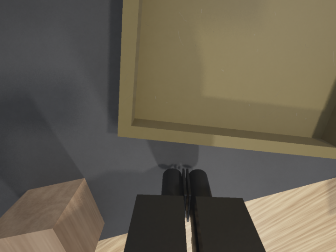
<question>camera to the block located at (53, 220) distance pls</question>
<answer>102 mm</answer>
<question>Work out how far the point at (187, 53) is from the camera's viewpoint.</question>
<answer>106 mm</answer>
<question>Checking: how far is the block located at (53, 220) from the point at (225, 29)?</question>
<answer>134 mm</answer>
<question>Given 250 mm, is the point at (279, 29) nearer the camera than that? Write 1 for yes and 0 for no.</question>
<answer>1</answer>
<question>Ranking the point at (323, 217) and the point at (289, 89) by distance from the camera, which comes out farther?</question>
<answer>The point at (323, 217)</answer>
